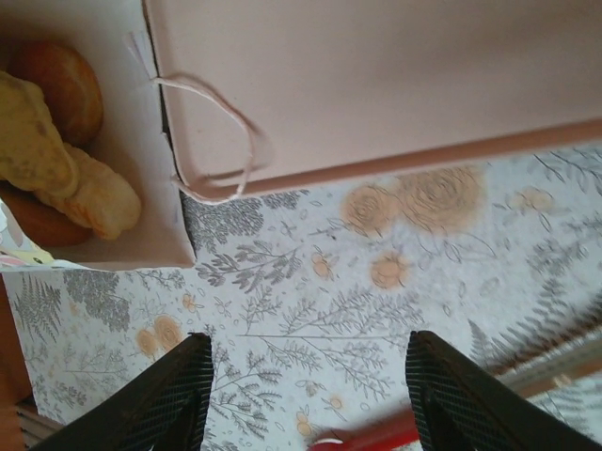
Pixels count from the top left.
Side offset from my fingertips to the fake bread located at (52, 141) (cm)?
18.3 cm to the left
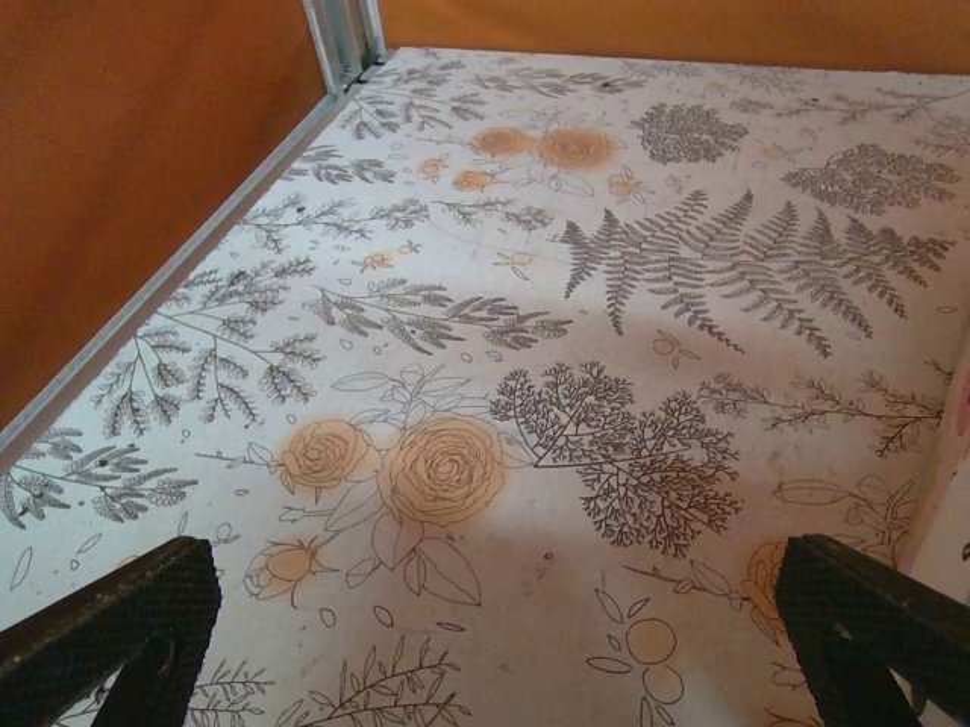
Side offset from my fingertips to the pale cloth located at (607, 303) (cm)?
4.4 cm to the right
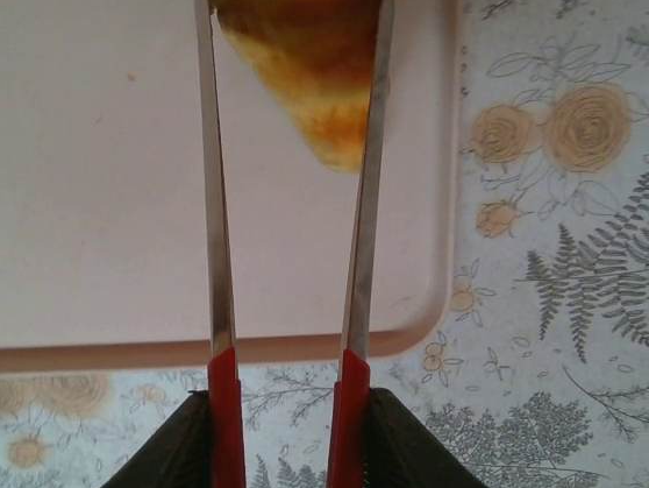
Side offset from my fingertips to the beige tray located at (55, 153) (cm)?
10.8 cm to the left
